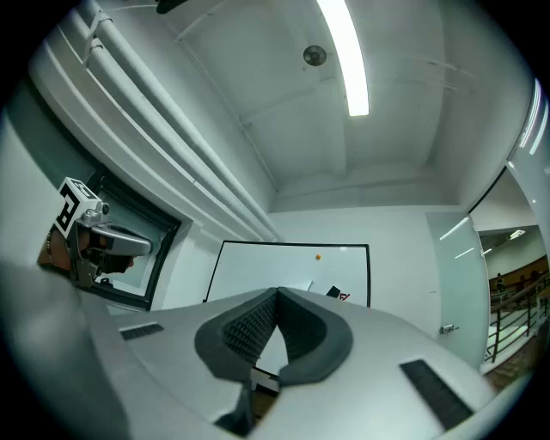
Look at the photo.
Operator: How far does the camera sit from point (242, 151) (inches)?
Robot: Depth: 66.4 inches.
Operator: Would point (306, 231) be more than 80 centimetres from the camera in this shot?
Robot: yes
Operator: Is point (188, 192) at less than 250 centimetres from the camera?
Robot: yes
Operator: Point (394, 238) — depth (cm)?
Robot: About 122.1 centimetres.
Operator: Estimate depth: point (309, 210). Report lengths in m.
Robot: Around 1.906 metres.
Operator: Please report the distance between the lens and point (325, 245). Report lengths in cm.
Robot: Point (325, 245) sits about 82.8 centimetres away.
